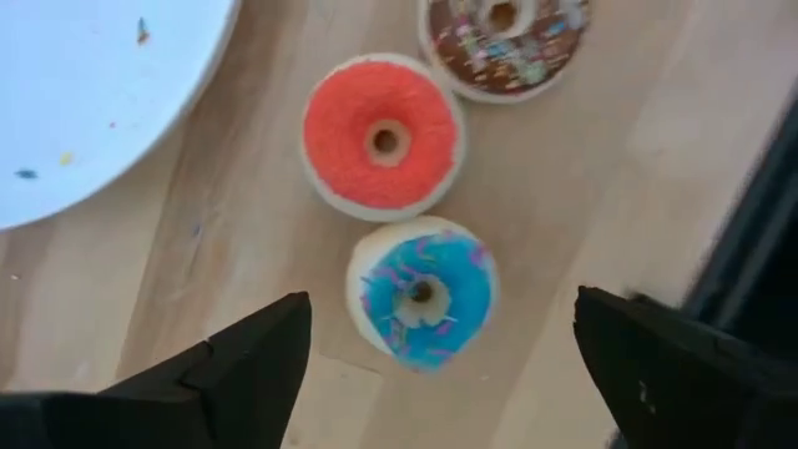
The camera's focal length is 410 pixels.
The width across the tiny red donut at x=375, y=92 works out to 4 centimeters.
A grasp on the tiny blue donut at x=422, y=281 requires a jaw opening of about 5 centimeters.
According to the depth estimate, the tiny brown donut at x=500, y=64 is 11 centimeters from the camera.
